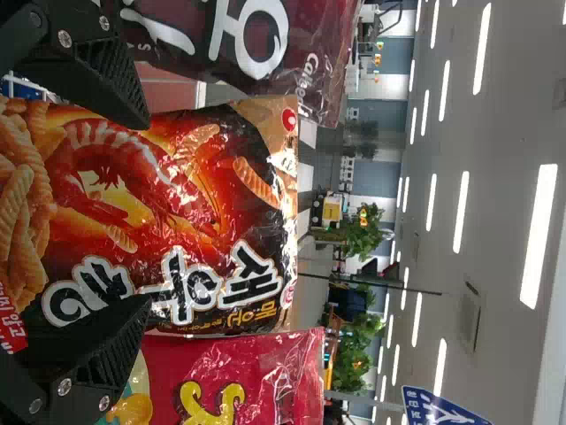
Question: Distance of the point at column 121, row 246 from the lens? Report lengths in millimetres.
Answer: 187 millimetres.

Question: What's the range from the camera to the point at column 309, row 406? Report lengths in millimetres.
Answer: 246 millimetres.

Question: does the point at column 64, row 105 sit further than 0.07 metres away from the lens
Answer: Yes.

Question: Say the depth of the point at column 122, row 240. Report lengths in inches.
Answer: 7.4 inches.

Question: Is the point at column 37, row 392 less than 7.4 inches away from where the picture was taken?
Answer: Yes.

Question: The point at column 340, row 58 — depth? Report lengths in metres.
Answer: 0.241 metres.

